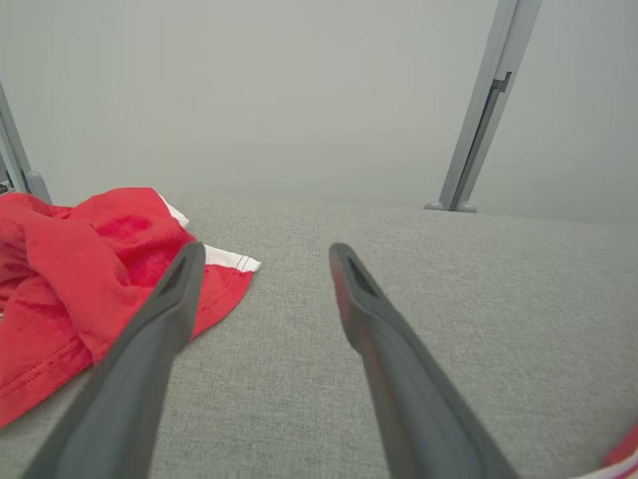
Taking depth into account, what's the distance between point <238, 283> and point <293, 142>? A rough figure will do.
About 46 centimeters.
Taking depth into account, what's the distance between point <379, 233> and point <288, 242>? A rough figure will do.
About 10 centimeters.
Taking depth into account, what's the distance between point <448, 74> and point <363, 83>? A rough figure will do.
About 15 centimeters.
Relative to the camera, is point <363, 83> farther off than point <497, 311>? True or false?
True.
Which lies at the greater depth: point <293, 142> or point <288, 242>?
Point <293, 142>.
what depth is point <379, 233> at
A rough figure will do.
About 36 centimeters.
Between point <238, 283> and point <448, 74>, which is at greater depth?
Point <448, 74>.
